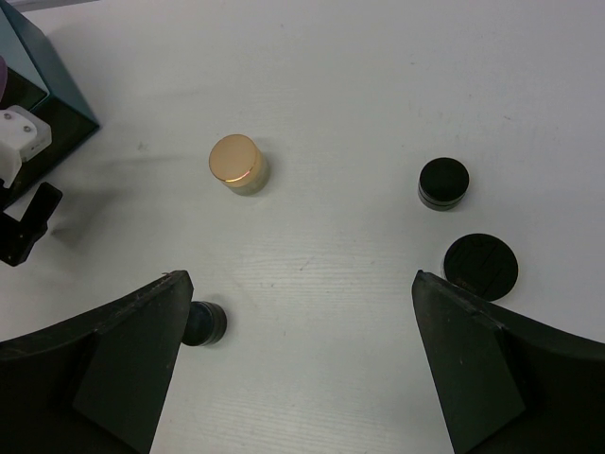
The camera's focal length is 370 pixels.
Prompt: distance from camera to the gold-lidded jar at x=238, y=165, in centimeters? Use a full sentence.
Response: The gold-lidded jar at x=238, y=165 appears at a camera distance of 39.3 centimeters.

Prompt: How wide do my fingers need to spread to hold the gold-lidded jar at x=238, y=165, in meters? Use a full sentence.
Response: The width across the gold-lidded jar at x=238, y=165 works out to 0.069 meters.

